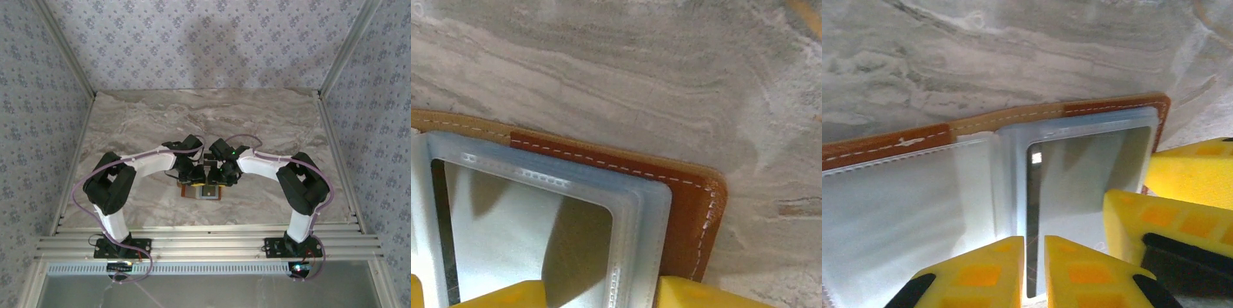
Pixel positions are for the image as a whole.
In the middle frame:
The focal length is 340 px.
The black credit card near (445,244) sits 0.055 metres from the gripper's fingertips.
